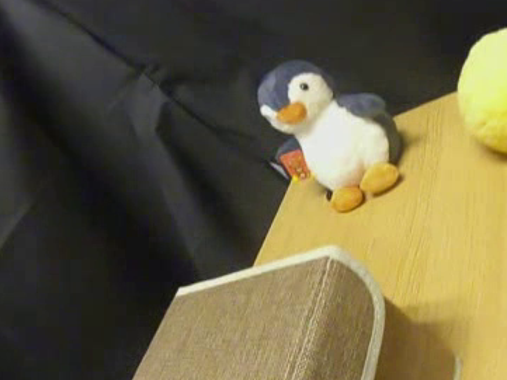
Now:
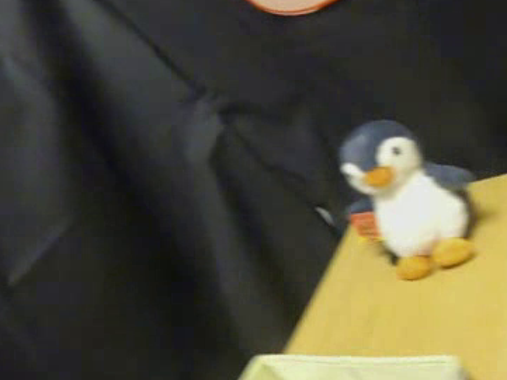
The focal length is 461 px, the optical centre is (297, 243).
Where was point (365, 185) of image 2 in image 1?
[282, 124]
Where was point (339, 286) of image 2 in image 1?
[283, 230]
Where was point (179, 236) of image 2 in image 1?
[137, 209]
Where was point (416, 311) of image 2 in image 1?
[351, 242]
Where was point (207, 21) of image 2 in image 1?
[134, 1]
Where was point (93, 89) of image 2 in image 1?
[38, 80]
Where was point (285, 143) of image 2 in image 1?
[227, 104]
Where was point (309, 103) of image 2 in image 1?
[242, 64]
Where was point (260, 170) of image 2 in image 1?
[207, 136]
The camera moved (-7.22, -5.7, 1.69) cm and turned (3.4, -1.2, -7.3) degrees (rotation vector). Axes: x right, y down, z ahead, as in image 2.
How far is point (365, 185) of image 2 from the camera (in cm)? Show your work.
Match in image 1: (282, 124)
Lens distortion: too large to triangulate
Depth by eye ~ 57.9 cm
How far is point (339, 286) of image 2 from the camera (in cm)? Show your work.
Match in image 1: (283, 230)
Lens distortion: too large to triangulate
Depth by eye ~ 71.2 cm
